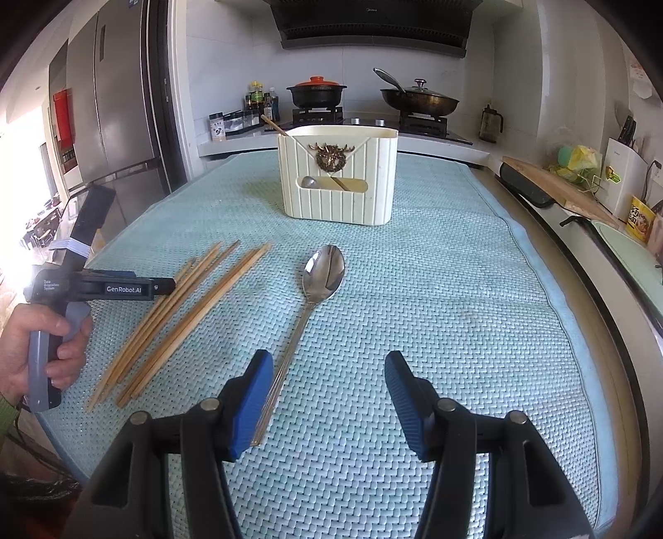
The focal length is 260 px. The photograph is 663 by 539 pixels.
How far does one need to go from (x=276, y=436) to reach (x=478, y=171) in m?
0.819

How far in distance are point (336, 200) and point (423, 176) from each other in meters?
0.326

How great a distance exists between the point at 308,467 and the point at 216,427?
0.315 ft

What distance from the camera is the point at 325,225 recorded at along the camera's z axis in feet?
1.141

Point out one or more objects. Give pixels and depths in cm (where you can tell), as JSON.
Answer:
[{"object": "fridge", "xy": [112, 112]}, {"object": "pan", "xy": [419, 100], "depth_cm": 67.8}, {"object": "cutting board", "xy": [555, 185]}, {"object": "black pot", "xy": [317, 93], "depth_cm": 78.1}]

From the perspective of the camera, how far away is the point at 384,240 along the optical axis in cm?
31.4

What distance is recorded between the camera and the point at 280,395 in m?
0.169

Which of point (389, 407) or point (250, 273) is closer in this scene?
point (389, 407)

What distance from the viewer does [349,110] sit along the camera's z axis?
1066mm

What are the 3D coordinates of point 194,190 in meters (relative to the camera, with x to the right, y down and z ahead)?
(-0.314, -0.228, 0.515)

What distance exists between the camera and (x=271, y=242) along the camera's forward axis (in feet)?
1.037

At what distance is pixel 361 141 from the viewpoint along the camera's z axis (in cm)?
26.5

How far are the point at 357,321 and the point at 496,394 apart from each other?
136 millimetres

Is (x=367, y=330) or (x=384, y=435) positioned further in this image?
(x=367, y=330)

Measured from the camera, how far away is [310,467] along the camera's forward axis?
12.9cm

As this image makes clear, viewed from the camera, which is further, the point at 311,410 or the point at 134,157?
the point at 134,157

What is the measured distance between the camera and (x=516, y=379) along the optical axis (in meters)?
0.160

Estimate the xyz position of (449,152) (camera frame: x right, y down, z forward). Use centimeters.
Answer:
(37.1, -40.8, 63.4)
